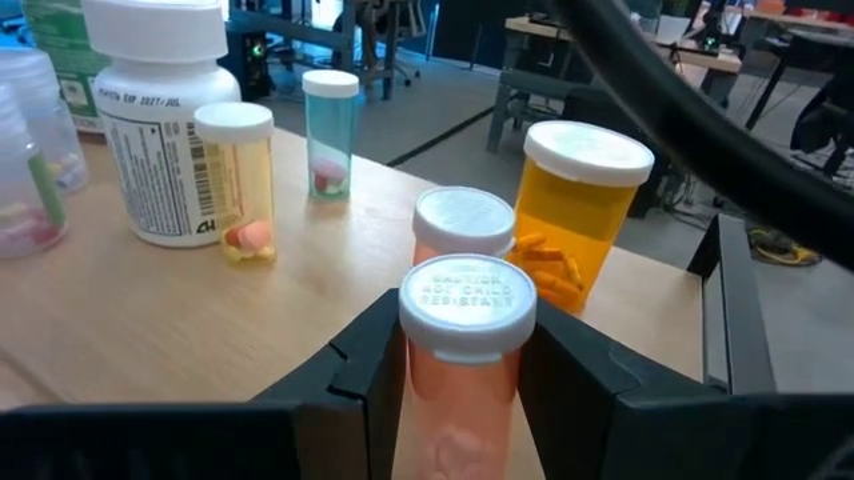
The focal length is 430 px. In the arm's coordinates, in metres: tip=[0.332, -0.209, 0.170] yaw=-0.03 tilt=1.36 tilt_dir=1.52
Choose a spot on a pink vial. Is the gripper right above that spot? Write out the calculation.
Pink vial: at (467, 294)
Going straight down, the gripper lands at: (466, 308)
Gap right in the picture ≈ -0.004 m
Gap up in the picture ≈ -0.018 m (measured in the arm's xy plane; from this camera angle, the point appears above the landing spot)
Picture right, in the arm's axes = (cos(yaw), sin(yaw)) = (cos(-0.03), sin(-0.03)) = (1.000, -0.030)
Picture up, in the arm's axes = (-sin(yaw), cos(yaw)) = (0.030, 1.000)
Move = gap right * picture right + gap up * picture up = -0.004 * (1.000, -0.030) + (-0.018) * (0.030, 1.000) = (-0.005, -0.018) m
Target = tip + move = (0.332, -0.209) + (-0.005, -0.018) = (0.327, -0.227) m
Length of the move = sqrt((-0.005)^2 + (-0.018)^2) = 0.019 m
Lined up (within 0.02 m)? 0.019 < 0.02, so yes
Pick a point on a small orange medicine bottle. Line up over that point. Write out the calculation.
Small orange medicine bottle: at (589, 164)
Going straight down, the gripper lands at: (466, 308)
Gap right in the picture ≈ 0.040 m
Gap up in the picture ≈ 0.046 m
Picture right, in the arm's axes = (cos(yaw), sin(yaw)) = (cos(-0.03), sin(-0.03)) = (1.000, -0.030)
Picture up, in the arm's axes = (-sin(yaw), cos(yaw)) = (0.030, 1.000)
Move = gap right * picture right + gap up * picture up = 0.040 * (1.000, -0.030) + 0.046 * (0.030, 1.000) = (0.041, 0.045) m
Target = tip + move = (0.332, -0.209) + (0.041, 0.045) = (0.373, -0.164) m
Length of the move = sqrt(0.041^2 + 0.045^2) = 0.061 m
Lined up to begin with (within 0.02 m)? 0.061 >= 0.02, so no
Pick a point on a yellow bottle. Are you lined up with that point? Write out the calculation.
Yellow bottle: at (232, 124)
Going straight down, the gripper lands at: (466, 308)
Gap right in the picture ≈ -0.077 m
Gap up in the picture ≈ 0.057 m
Picture right, in the arm's axes = (cos(yaw), sin(yaw)) = (cos(-0.03), sin(-0.03)) = (1.000, -0.030)
Picture up, in the arm's axes = (-sin(yaw), cos(yaw)) = (0.030, 1.000)
Move = gap right * picture right + gap up * picture up = -0.077 * (1.000, -0.030) + 0.057 * (0.030, 1.000) = (-0.075, 0.059) m
Target = tip + move = (0.332, -0.209) + (-0.075, 0.059) = (0.257, -0.150) m
Length of the move = sqrt((-0.075)^2 + 0.059^2) = 0.095 m
Lined up (within 0.02 m)? 0.095 >= 0.02, so no
